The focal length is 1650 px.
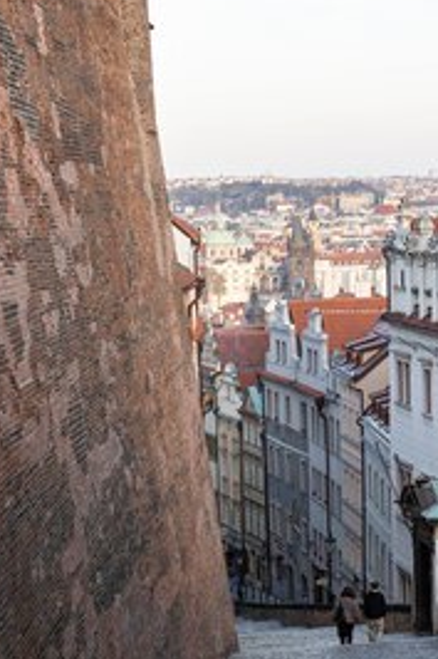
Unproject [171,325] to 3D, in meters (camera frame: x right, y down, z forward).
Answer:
(-0.60, -0.04, 21.26)

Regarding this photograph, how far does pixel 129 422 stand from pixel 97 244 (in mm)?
1808

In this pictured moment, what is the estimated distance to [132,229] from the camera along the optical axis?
1888 centimetres

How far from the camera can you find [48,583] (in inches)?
442

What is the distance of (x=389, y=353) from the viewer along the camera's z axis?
46755 mm

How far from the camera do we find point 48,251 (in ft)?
43.6

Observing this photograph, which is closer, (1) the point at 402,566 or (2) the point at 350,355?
(1) the point at 402,566

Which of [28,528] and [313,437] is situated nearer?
[28,528]

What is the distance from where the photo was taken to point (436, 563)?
93.7 ft

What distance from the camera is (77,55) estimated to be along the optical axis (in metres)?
16.5

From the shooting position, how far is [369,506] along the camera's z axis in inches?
1959

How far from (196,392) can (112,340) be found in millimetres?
7809

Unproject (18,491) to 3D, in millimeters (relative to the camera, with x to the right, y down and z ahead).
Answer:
(-1293, 1049, 10736)

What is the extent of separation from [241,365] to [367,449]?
27692 mm

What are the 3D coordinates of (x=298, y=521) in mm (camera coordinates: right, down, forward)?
(2980, 7240, 62075)

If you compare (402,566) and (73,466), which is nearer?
(73,466)

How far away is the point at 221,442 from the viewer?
75.1 meters

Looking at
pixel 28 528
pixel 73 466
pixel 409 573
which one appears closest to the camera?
pixel 28 528

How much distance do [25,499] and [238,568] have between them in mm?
49360

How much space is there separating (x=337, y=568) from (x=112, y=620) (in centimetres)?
4260

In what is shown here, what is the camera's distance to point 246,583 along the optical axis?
67.7 metres

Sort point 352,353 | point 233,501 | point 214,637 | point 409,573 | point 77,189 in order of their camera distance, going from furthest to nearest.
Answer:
point 233,501
point 352,353
point 409,573
point 214,637
point 77,189

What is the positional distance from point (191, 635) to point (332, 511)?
3697cm
